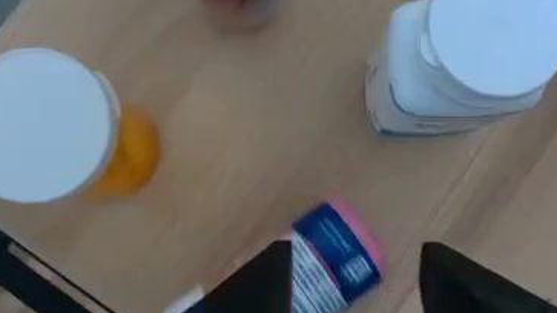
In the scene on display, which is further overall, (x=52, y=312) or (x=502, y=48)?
(x=52, y=312)

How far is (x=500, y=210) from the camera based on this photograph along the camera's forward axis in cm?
34.7

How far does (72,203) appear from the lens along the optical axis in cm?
21.1

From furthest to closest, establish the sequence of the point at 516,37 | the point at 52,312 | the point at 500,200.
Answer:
the point at 500,200 > the point at 52,312 > the point at 516,37

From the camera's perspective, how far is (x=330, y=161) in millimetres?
209

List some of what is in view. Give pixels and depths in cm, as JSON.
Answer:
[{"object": "pink bottle", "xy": [329, 270], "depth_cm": 16.3}]

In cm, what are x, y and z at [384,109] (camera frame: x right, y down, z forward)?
(3.8, -1.7, 17.6)

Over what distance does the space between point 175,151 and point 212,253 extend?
45mm

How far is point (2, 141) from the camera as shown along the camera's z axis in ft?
0.481

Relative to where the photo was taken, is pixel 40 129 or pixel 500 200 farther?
pixel 500 200

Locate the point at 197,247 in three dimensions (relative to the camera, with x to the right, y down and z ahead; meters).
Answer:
(-0.033, 0.038, 0.207)

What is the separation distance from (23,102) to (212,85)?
0.082m

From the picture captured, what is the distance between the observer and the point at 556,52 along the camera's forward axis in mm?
125

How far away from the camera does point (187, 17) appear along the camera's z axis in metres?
0.218

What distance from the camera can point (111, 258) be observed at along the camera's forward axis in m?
0.208

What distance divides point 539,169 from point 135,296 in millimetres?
292

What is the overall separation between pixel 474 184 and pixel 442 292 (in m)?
0.285

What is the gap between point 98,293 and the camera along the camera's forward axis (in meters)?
0.206
